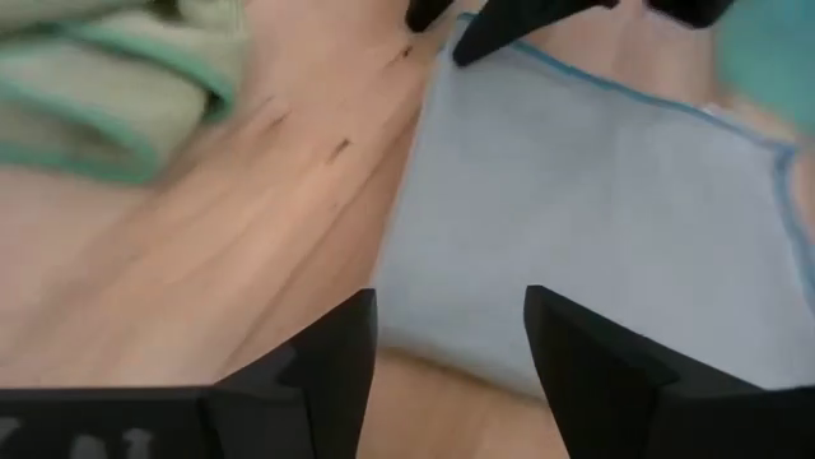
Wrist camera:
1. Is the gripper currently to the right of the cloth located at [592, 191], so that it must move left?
no
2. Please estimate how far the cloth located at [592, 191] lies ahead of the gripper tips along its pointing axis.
9.0 cm
